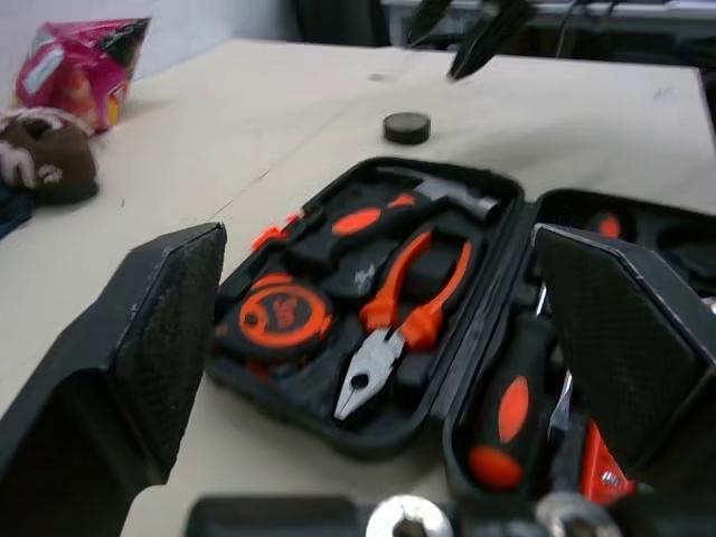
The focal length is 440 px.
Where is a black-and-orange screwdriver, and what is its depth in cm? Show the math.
Pixel: (506, 436)
Edges: (490, 381), (544, 394)
Size in the image = √((544 − 490)² + (394 − 381)²) = 56 px
True size ≈ 2.4 cm
Distance = focal length × true size / size in the image = 440 × 2.4 / 56 = 18.9 cm
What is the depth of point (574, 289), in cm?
8.3
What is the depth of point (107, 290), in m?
0.06
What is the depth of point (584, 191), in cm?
30.8
